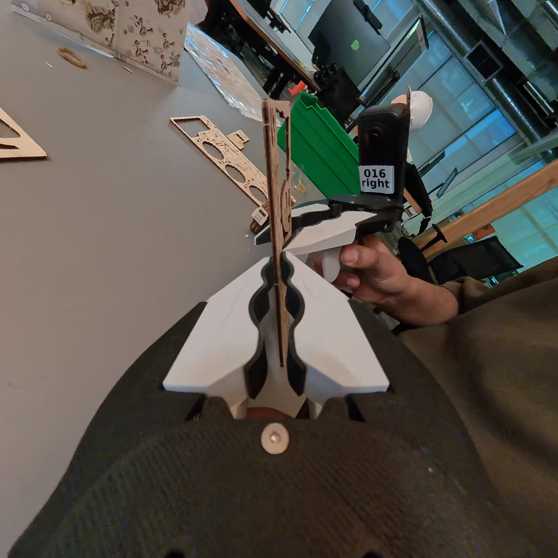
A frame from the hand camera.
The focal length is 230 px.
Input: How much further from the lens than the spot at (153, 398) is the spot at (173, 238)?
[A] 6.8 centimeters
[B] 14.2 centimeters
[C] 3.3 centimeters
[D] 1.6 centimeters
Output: B
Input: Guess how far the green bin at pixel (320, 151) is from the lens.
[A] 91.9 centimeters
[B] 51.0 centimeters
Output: B
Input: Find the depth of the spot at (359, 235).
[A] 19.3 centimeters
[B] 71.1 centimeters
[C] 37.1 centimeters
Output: A
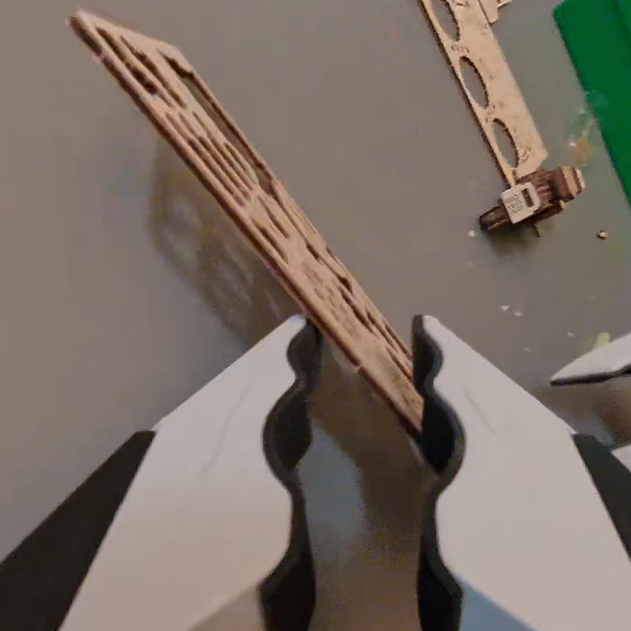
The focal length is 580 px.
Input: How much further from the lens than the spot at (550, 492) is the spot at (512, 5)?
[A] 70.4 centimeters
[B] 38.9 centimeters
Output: B
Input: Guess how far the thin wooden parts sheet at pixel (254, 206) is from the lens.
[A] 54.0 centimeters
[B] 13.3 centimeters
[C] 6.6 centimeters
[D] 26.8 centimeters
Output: B
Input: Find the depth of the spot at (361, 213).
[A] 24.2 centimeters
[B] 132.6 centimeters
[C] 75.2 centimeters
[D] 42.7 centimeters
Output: A
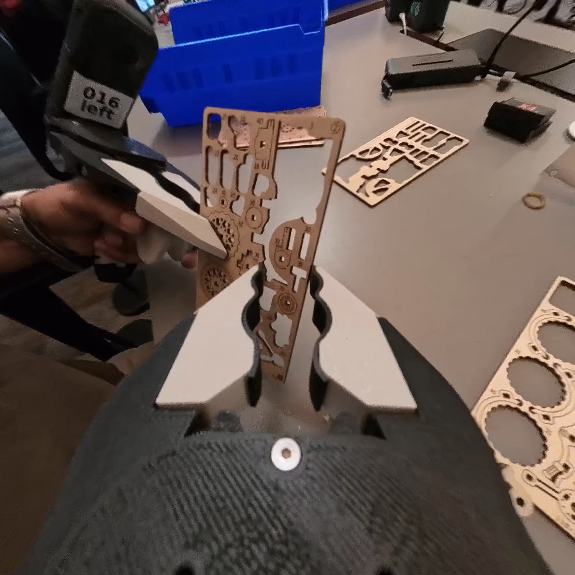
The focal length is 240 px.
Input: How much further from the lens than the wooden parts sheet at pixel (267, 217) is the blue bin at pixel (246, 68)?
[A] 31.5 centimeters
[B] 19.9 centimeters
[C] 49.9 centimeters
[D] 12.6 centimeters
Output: B
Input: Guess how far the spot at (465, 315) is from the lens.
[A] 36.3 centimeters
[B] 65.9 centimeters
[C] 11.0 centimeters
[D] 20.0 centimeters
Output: D
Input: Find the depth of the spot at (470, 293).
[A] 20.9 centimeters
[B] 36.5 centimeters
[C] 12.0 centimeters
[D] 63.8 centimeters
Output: A
